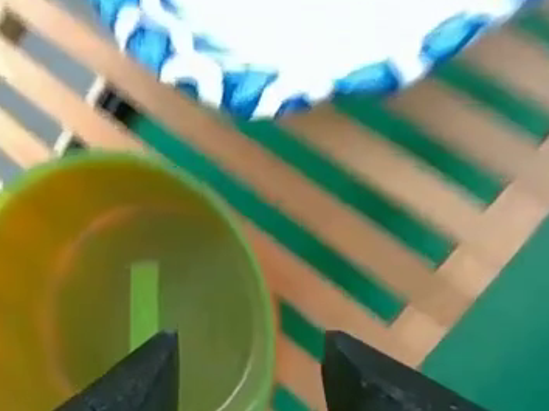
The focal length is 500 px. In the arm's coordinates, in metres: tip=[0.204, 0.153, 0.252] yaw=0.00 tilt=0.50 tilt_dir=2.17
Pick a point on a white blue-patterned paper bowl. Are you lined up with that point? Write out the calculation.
White blue-patterned paper bowl: at (265, 44)
Spot straight below the gripper: (302, 327)
Error right in the image ≈ -0.009 m
Error up in the image ≈ 0.105 m
Image right, in the arm's axes = (cos(yaw), sin(yaw)) = (cos(0.00), sin(0.00)) = (1.000, 0.000)
Image up, in the arm's axes = (-sin(yaw), cos(yaw)) = (0.000, 1.000)
Move = error right × image right + error up × image up = -0.009 × (1.000, 0.000) + 0.105 × (0.000, 1.000) = (-0.009, 0.105) m
Target = tip + move = (0.204, 0.153) + (-0.009, 0.105) = (0.195, 0.258) m
Length of the move = √((-0.009)² + 0.105²) = 0.105 m
Lined up (within 0.02 m)? 0.105 ≥ 0.02, so no
